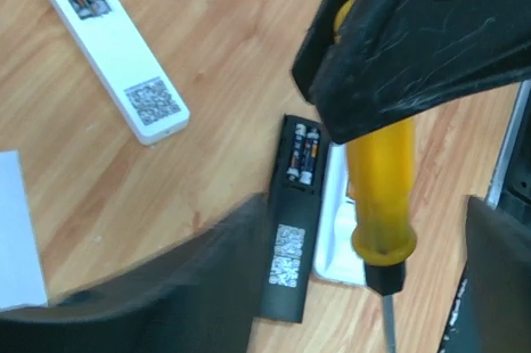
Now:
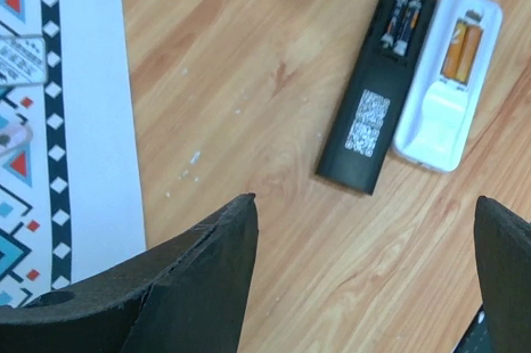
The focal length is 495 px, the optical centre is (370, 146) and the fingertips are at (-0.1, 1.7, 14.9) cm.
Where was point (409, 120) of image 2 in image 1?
[325, 242]
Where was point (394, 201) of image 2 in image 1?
[323, 323]
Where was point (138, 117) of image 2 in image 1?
[53, 295]
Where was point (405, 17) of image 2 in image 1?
[305, 149]
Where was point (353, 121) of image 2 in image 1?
[273, 256]
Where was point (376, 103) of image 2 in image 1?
[292, 234]
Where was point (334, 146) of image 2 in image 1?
[259, 284]
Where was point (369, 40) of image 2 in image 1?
[277, 175]
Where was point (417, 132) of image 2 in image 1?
[334, 253]
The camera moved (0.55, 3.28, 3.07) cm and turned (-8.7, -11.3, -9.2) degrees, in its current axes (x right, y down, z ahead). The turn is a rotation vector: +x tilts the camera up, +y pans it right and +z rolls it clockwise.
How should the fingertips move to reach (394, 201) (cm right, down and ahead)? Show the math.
Same point in image 1: (323, 323)
Lens distortion: small
With the camera's turn undone = (323, 323) rotated by (8.7, 11.3, 9.2) degrees = (400, 240)
Parallax in y = 240 - 201 = 39 px
Pixels from centre = 240 - 146 = 94 px
Depth = (focal length * move down - pixels from centre * move ahead) / parallax = (495 * 3.28 - 94 * 3.07) / 39 = (1623.6 - 288.58) / 39 = 1335.02 / 39 = 34.2 cm
Right of the camera = (x - centre x) * depth / focal length = (394 - 370) * 34.2 / 495 = 1.7 cm
Down from the camera = (y - centre y) * depth / focal length = (201 - 146) * 34.2 / 495 = 3.8 cm
From the fingertips = (right, down, depth) - fingertips = (1.7, 3.8, 34.2) - (-0.1, 1.7, 14.9) = (1.8, 2.1, 19.3) cm
Between the fingers? no
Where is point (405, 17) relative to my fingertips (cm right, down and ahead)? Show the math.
Same point in image 1: (305, 149)
Lens distortion: small
With the camera's turn undone = (305, 149) rotated by (8.7, 11.3, 9.2) degrees = (409, 71)
Parallax in y = 71 - 17 = 54 px
Pixels from centre = 71 - 146 = -75 px
Depth = (focal length * move down - pixels from centre * move ahead) / parallax = (495 * 3.28 - (-75) * 3.07) / 54 = (1623.6 - (-230.25)) / 54 = 1853.85 / 54 = 34.3 cm
Right of the camera = (x - centre x) * depth / focal length = (405 - 370) * 34.3 / 495 = 2.4 cm
Down from the camera = (y - centre y) * depth / focal length = (17 - 146) * 34.3 / 495 = -8.9 cm
From the fingertips = (right, down, depth) - fingertips = (2.4, -8.9, 34.3) - (-0.1, 1.7, 14.9) = (2.5, -10.6, 19.4) cm
Between the fingers? no
